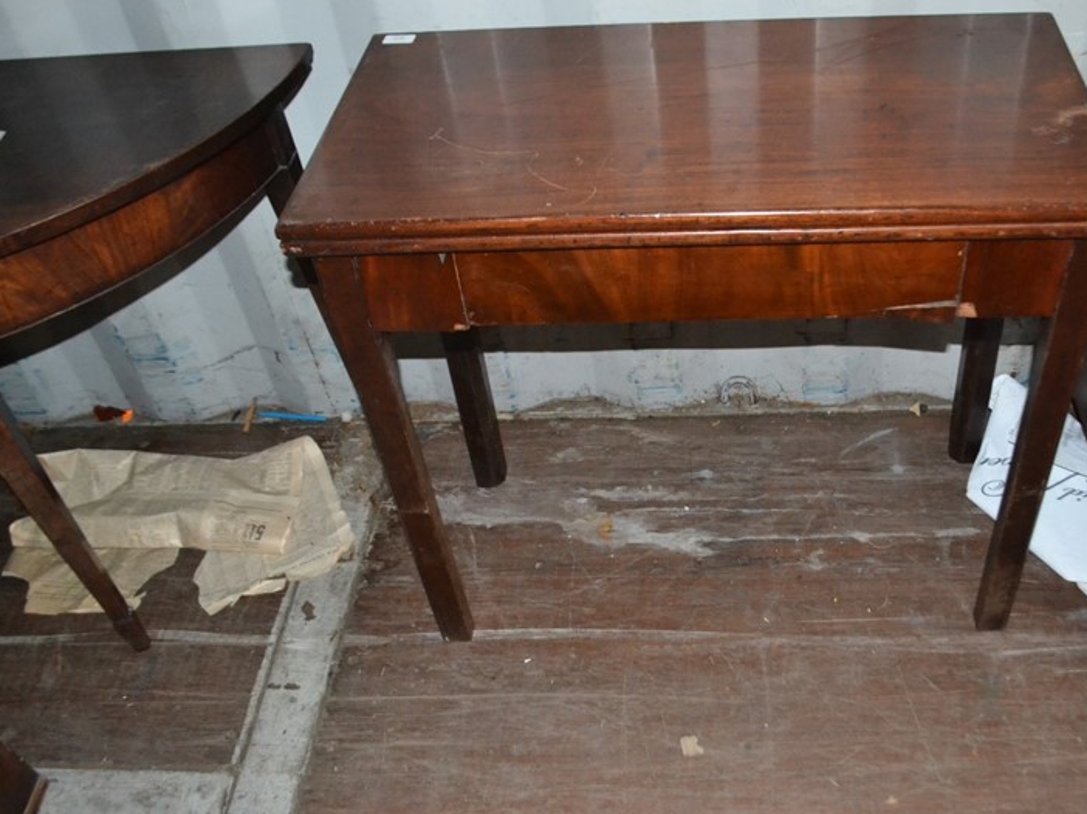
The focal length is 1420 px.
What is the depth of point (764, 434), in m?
2.246
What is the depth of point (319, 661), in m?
1.913
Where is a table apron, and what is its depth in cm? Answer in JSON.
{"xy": [716, 283], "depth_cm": 149.3}
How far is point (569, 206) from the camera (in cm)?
143.4
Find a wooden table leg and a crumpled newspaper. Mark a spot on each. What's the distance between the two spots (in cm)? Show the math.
Wooden table leg: pixel (1039, 429), depth ≈ 162.4 cm
Crumpled newspaper: pixel (189, 511), depth ≈ 208.5 cm
Difference in the image plane ≈ 114.2 cm
Depth difference = 208.5 − 162.4 = 46.1 cm
Total distance = √(difference in the image plane² + depth difference²) = √(114.2² + 46.1²) = 123.2 cm
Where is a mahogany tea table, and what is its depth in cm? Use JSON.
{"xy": [711, 212], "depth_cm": 141.0}
